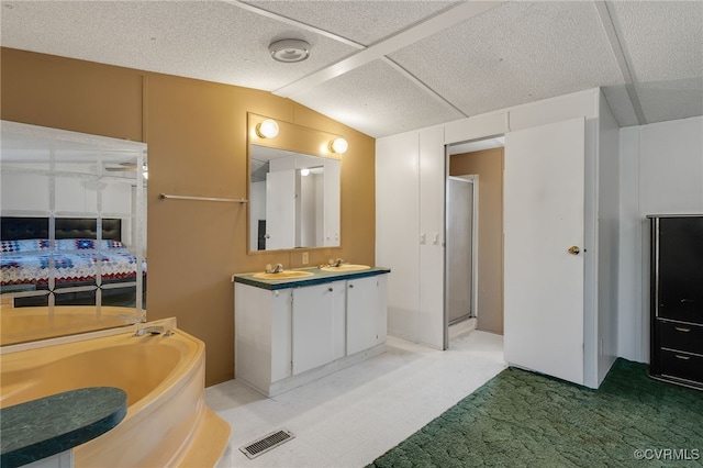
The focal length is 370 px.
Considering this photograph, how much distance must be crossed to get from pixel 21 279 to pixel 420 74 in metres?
2.95

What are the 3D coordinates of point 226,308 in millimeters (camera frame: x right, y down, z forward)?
(-1046, 622, 3064)

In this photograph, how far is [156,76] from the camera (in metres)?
2.63

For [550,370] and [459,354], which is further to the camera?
[459,354]

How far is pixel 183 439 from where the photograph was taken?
1.65 metres

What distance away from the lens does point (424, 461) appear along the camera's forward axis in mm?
1993

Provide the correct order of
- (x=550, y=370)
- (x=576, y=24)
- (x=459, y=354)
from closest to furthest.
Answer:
1. (x=576, y=24)
2. (x=550, y=370)
3. (x=459, y=354)

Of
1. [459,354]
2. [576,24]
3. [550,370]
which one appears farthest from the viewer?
[459,354]

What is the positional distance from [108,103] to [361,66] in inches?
69.6

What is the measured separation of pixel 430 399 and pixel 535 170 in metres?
2.04

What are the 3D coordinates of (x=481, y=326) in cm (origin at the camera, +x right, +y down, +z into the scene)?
(164, 117, 460)

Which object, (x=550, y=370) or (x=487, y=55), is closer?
(x=487, y=55)

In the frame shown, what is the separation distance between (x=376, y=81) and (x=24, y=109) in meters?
2.33

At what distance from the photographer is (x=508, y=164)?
3254mm

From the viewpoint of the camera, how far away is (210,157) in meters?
2.95

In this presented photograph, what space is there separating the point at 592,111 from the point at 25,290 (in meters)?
4.05

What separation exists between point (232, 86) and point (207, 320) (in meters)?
1.94

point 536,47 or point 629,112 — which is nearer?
point 536,47

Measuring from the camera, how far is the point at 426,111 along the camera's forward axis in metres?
3.51

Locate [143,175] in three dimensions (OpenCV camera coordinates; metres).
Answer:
(-1.46, -0.41, 2.57)

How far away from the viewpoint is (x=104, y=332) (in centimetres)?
236

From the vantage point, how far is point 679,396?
9.00 feet

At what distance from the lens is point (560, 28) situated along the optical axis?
2.16m
